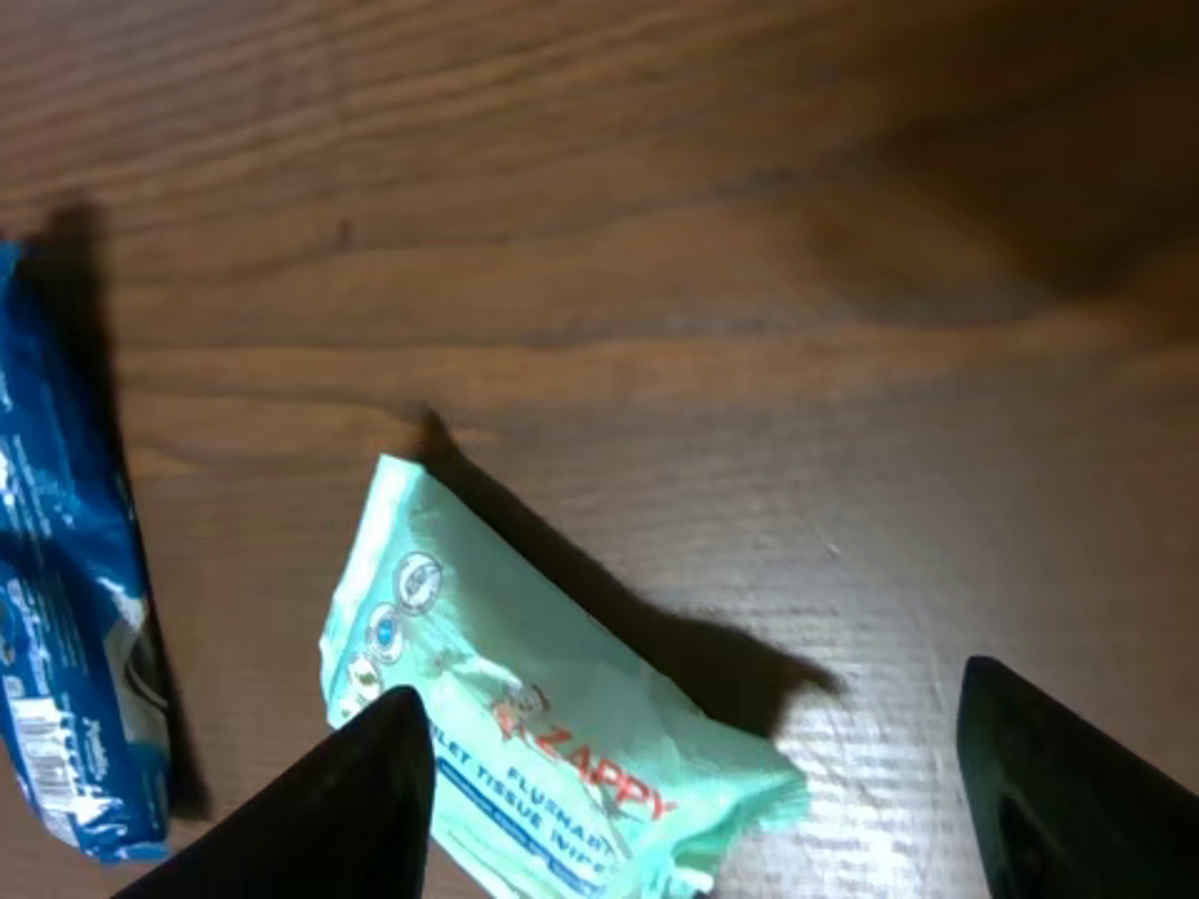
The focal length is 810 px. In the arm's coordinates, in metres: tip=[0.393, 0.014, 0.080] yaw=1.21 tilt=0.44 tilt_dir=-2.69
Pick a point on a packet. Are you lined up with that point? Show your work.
Packet: at (43, 538)
Going straight down, the gripper lands at: (805, 555)
Error right in the image ≈ -0.217 m
Error up in the image ≈ -0.010 m (measured parallel to the ground, though from here the point appears above the landing spot)
Image right, in the arm's axes = (cos(yaw), sin(yaw)) = (cos(1.21), sin(1.21)) = (0.353, 0.936)
Image up, in the arm's axes = (-sin(yaw), cos(yaw)) = (-0.936, 0.353)
Move = error right × image right + error up × image up = -0.217 × (0.353, 0.936) + (-0.010) × (-0.936, 0.353) = (-0.067, -0.207) m
Target = tip + move = (0.393, 0.014) + (-0.067, -0.207) = (0.326, -0.193) m
Length of the move = √((-0.067)² + (-0.207)²) = 0.218 m
Lined up (within 0.02 m)? 0.218 ≥ 0.02, so no
